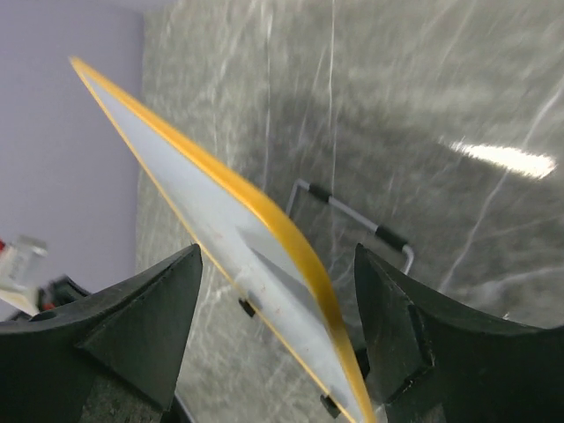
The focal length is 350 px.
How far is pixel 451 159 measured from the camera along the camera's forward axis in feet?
0.816

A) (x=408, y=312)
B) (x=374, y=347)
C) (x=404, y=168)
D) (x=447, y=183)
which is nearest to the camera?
(x=408, y=312)

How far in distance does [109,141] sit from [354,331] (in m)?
0.675

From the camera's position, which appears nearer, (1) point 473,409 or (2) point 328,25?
(1) point 473,409

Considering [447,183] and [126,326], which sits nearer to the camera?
[126,326]

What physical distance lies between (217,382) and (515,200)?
0.496 meters

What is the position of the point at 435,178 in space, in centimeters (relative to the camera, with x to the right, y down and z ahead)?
(11.0, -2.4, 25.9)

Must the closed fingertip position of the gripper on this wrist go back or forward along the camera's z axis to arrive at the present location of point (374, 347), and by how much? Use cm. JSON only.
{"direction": "back", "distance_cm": 3.8}

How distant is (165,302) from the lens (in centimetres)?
10.6

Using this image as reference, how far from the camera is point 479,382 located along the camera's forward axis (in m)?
0.055

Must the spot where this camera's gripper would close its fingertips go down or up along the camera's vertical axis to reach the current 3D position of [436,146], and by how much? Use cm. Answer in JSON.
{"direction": "up", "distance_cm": 6.6}

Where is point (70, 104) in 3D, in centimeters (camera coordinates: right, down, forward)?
(-44.0, -21.2, 68.8)

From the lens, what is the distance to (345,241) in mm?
328

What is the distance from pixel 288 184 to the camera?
15.20 inches

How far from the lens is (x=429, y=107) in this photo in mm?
259

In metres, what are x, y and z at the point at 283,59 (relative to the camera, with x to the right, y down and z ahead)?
(-0.007, -0.167, 0.383)

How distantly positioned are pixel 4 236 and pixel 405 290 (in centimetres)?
83.8

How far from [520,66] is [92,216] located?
2.668 feet

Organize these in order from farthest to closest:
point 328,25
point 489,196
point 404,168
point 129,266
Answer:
point 129,266 > point 328,25 > point 404,168 > point 489,196

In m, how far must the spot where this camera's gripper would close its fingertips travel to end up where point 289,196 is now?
0.239

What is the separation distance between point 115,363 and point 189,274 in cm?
5.4

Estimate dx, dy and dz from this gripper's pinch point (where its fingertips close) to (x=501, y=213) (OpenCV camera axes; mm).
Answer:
(145, -16, 76)

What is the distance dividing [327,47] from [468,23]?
13.4 centimetres

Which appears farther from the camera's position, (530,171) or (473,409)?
(530,171)

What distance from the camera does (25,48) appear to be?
62.5 cm

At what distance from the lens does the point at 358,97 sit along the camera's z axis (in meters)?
0.308

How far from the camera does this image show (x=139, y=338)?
0.089m
